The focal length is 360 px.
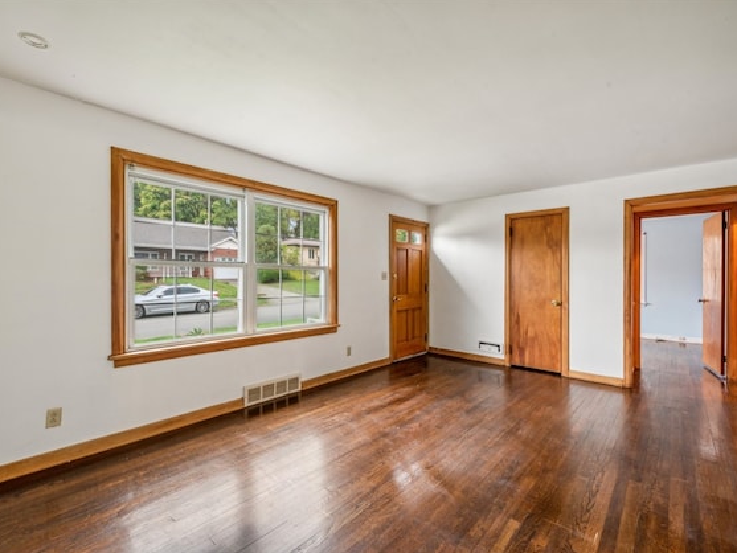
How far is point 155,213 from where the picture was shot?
2.81 meters

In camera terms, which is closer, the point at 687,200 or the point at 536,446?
the point at 536,446

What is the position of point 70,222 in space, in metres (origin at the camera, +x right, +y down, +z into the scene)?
(-2.00, -0.36, 2.31)

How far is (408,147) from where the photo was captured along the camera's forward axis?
3.26 meters

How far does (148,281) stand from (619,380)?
4.90 meters

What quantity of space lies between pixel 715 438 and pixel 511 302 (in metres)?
2.41

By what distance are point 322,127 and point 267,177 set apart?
0.99 m

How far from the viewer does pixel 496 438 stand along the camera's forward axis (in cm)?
277

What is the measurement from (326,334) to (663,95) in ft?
11.3

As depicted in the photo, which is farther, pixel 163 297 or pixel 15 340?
pixel 163 297

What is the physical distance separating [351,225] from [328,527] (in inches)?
131

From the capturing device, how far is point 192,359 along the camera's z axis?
293 cm

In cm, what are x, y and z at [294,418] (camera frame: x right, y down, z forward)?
(-65, 123, 307)

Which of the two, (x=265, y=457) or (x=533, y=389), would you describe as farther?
(x=533, y=389)

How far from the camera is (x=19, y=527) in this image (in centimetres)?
167

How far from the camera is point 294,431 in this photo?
9.22 feet

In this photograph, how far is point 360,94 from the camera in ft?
7.56

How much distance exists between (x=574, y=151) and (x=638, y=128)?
0.53 m

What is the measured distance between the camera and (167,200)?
2.88 metres

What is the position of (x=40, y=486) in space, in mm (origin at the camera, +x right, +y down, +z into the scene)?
(-1917, 1224, 1998)

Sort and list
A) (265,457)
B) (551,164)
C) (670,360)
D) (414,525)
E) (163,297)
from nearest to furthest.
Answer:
1. (414,525)
2. (265,457)
3. (163,297)
4. (551,164)
5. (670,360)

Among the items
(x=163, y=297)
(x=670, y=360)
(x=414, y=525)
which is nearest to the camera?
(x=414, y=525)

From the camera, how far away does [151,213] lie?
2789 mm
